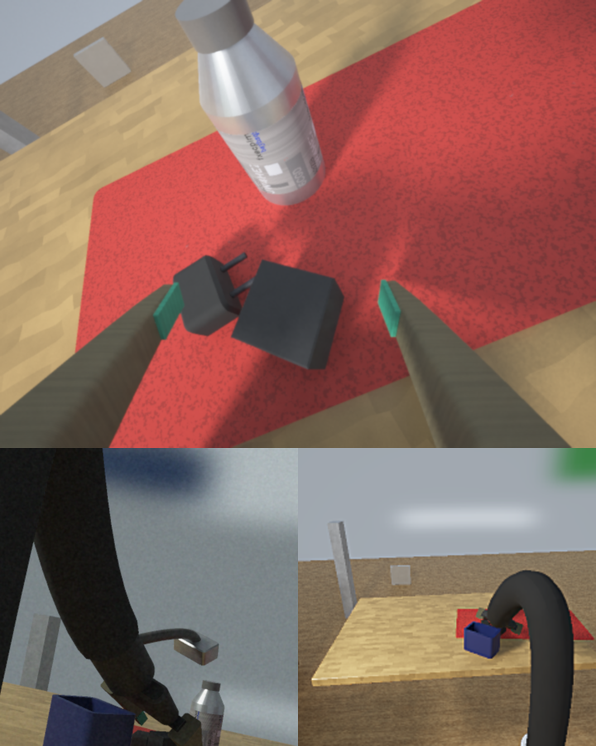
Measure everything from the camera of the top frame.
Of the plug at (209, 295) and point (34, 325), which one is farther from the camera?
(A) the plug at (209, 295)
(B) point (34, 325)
B
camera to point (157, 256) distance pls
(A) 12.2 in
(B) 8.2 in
B
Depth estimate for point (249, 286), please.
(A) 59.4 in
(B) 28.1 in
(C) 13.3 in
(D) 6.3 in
D
